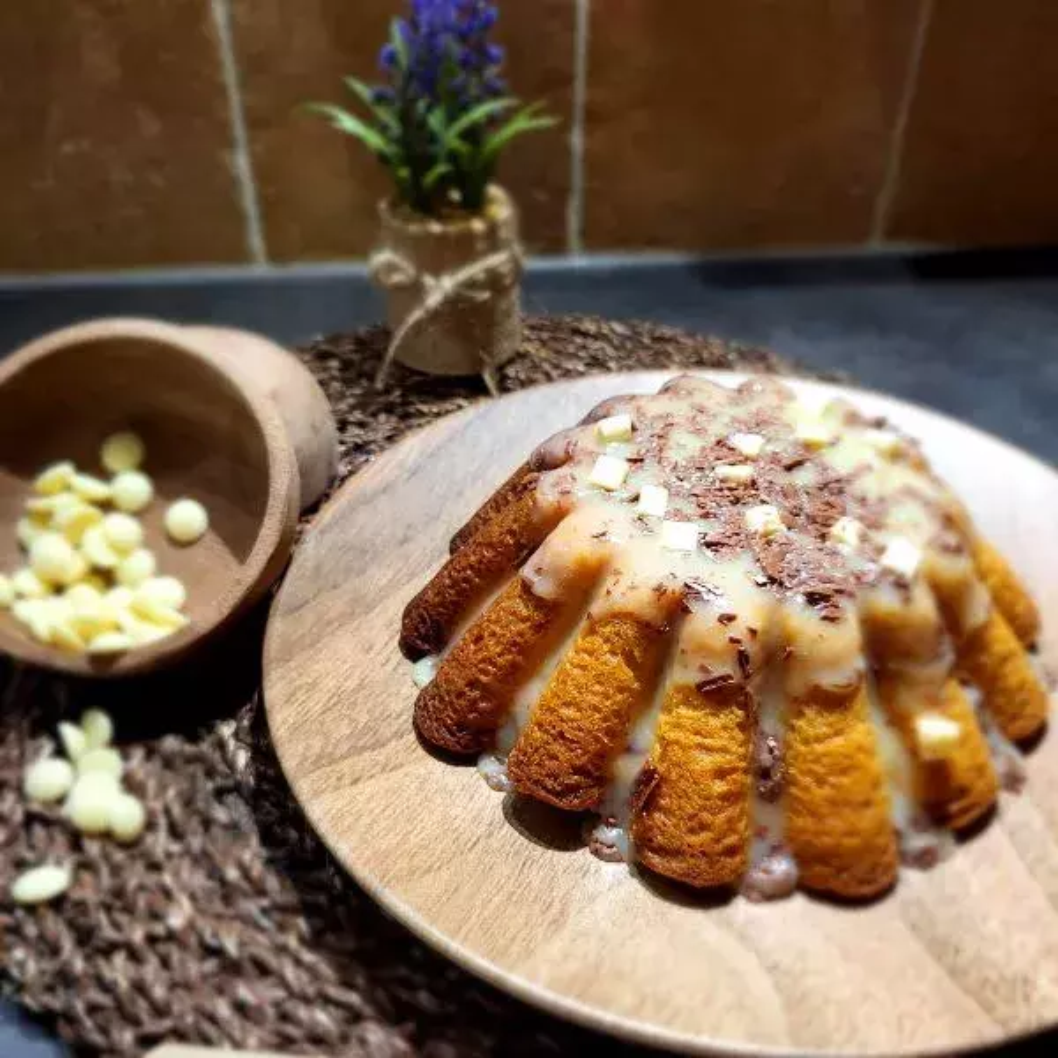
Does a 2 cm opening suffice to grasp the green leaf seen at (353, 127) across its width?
Yes

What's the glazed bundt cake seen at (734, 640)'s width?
Approx. 22.1 cm

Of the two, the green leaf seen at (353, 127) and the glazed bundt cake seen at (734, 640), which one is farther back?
The green leaf

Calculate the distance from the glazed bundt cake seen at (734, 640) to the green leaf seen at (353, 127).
Approx. 35.7 cm

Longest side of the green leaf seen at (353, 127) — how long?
Approx. 4.5 cm

